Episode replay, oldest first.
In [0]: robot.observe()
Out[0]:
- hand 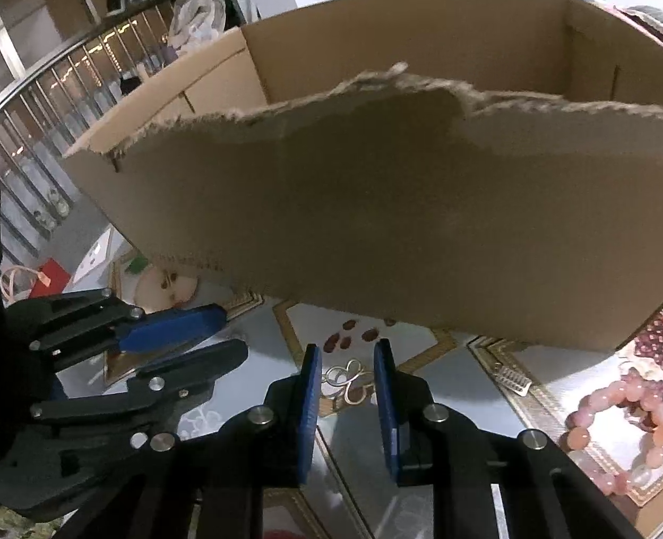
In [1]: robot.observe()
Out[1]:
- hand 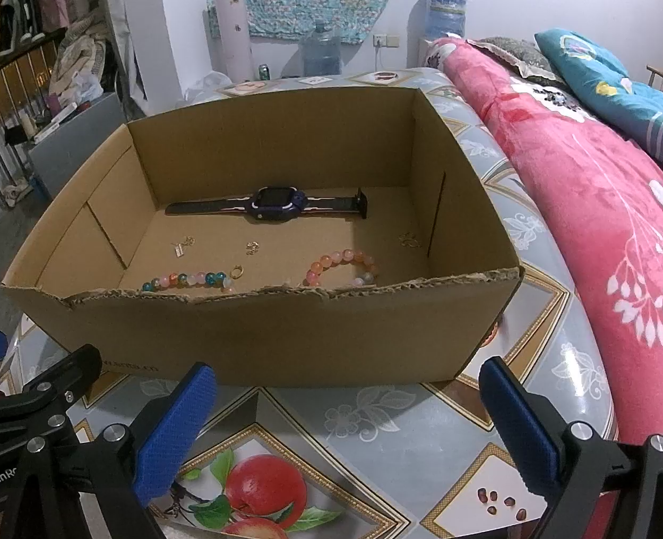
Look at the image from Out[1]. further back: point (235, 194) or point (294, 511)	Point (235, 194).
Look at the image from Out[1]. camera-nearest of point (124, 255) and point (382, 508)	Point (382, 508).
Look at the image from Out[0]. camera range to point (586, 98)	144 mm.
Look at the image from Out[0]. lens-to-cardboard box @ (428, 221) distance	86 mm.
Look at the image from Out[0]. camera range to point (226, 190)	106 mm.
